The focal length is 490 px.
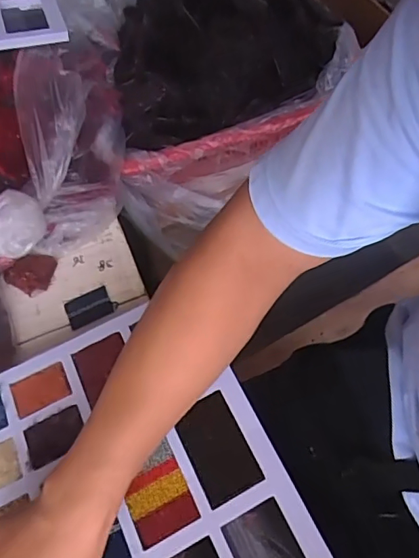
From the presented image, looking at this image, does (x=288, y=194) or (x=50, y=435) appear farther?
(x=50, y=435)

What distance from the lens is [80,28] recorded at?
2.299ft

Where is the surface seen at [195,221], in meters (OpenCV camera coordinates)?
(-0.023, -0.099, 0.839)

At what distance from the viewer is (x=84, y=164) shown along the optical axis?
0.664 m

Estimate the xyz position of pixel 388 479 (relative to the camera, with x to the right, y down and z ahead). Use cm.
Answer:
(15.5, 17.2, 44.6)

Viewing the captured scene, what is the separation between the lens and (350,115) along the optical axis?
11.20 inches

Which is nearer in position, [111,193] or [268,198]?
[268,198]

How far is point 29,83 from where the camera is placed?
0.595 meters

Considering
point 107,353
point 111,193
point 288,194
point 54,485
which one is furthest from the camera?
point 111,193

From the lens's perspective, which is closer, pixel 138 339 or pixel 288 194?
pixel 288 194

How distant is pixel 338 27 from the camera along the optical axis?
781mm

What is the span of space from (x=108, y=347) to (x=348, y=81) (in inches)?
14.22

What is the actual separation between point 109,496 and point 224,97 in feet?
1.882

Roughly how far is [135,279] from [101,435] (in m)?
0.289

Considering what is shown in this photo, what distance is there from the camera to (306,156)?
1.038 ft

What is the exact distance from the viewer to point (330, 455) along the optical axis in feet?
1.598

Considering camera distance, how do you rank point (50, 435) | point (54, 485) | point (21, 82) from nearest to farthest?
point (54, 485)
point (50, 435)
point (21, 82)

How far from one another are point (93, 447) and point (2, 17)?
593 millimetres

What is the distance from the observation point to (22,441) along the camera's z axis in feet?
1.601

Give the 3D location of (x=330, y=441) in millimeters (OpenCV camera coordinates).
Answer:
(117, 155, 494)

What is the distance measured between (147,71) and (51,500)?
23.63 inches

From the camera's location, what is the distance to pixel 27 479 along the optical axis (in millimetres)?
472

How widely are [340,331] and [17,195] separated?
85.7 centimetres
